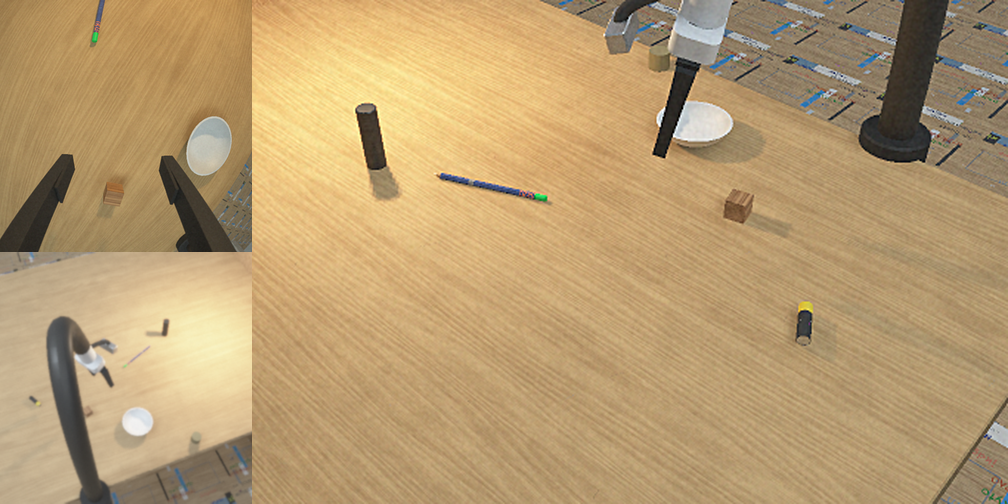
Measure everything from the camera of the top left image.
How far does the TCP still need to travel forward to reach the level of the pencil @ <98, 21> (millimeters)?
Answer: 124 millimeters
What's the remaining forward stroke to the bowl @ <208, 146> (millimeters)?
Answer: 106 millimeters
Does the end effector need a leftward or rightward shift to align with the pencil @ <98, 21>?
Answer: left
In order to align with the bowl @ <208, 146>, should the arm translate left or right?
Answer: right
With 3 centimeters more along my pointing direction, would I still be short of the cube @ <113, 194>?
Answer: yes
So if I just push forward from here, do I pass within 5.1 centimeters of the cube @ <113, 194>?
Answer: no
